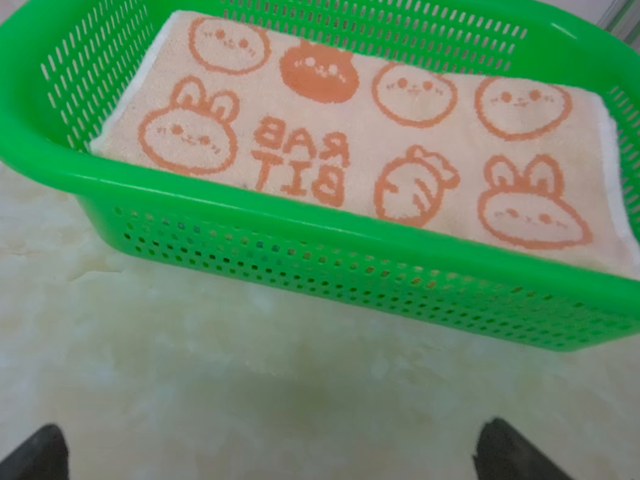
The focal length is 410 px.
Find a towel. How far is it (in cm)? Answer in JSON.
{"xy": [479, 158], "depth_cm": 23.1}
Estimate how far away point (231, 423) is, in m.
0.19
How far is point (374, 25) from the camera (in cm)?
33.5
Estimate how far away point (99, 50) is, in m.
0.24
